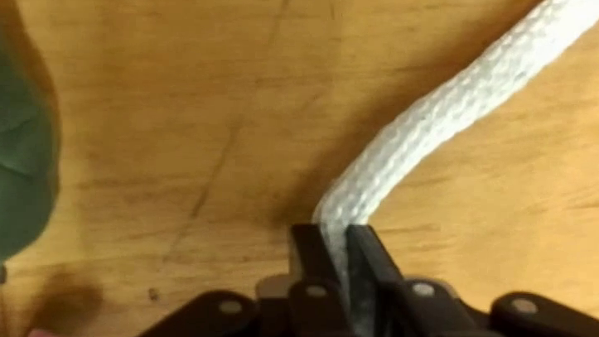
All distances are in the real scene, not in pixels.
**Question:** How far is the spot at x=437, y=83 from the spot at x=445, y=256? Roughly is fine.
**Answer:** The distance of the spot at x=437, y=83 from the spot at x=445, y=256 is about 0.06 m.

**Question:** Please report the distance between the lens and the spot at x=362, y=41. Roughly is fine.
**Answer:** From where the picture was taken, the spot at x=362, y=41 is about 0.17 m away.

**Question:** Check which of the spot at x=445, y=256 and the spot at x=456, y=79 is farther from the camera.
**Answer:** Seen from the camera, of the spot at x=445, y=256 and the spot at x=456, y=79 the further one is the spot at x=445, y=256.

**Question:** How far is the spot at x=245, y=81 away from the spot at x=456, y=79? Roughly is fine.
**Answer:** The straight-line distance between the spot at x=245, y=81 and the spot at x=456, y=79 is 0.06 m.

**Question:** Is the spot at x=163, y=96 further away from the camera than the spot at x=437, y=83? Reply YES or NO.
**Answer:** NO

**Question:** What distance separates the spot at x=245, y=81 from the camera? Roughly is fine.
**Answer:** In this image, the depth of the spot at x=245, y=81 is roughly 0.16 m.

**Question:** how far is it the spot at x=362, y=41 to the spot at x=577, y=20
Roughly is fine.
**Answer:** The spot at x=362, y=41 and the spot at x=577, y=20 are 0.06 m apart.

